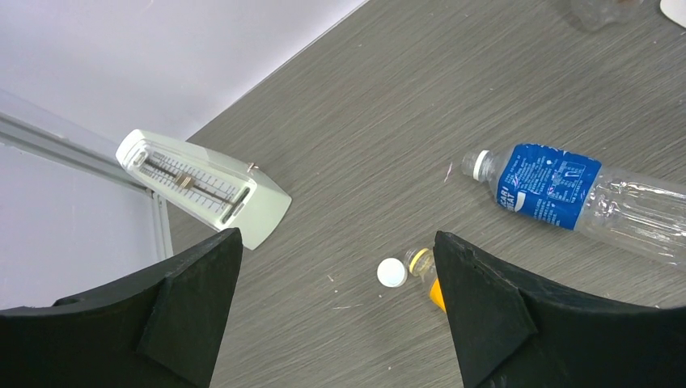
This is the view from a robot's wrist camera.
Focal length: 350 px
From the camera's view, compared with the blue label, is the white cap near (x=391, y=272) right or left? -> left
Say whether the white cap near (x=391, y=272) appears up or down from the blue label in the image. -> down
